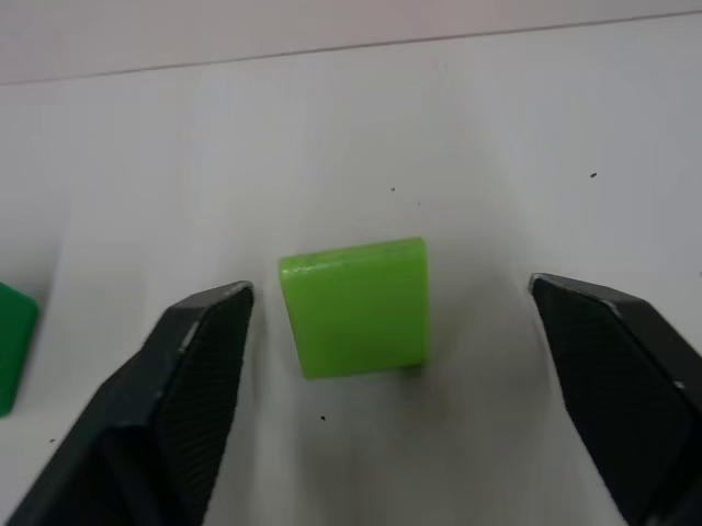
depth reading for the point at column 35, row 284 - 11.0 cm
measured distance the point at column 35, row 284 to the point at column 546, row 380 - 12.7 cm
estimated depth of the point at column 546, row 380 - 9.1 cm
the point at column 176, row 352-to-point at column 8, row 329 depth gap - 3.4 cm
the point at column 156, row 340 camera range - 6.6 cm
